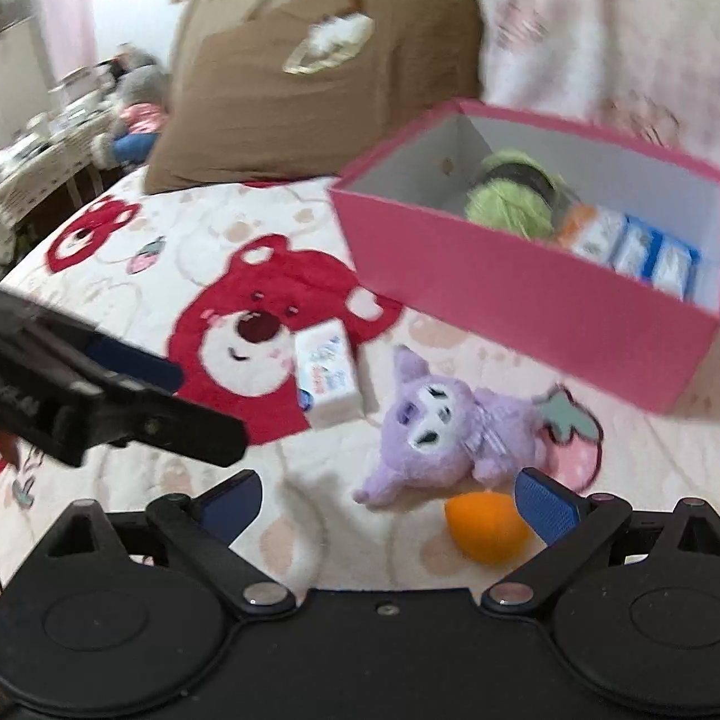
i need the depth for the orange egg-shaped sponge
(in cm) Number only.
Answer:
21.3
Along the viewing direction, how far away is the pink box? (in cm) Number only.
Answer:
23.2
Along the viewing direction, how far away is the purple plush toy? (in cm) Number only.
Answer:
24.4
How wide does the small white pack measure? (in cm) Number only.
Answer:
4.5
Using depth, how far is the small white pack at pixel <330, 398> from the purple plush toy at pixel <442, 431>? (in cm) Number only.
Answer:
9.0
